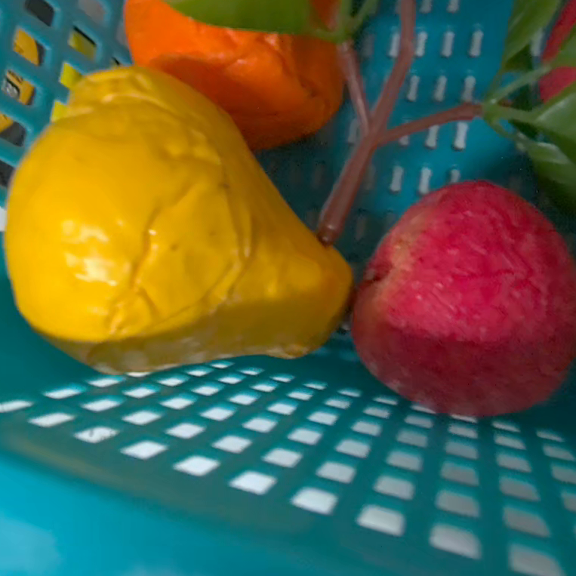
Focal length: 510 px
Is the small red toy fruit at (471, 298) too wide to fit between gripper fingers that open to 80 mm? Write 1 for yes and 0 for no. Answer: 0
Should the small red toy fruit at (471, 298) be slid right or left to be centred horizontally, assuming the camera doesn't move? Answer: left
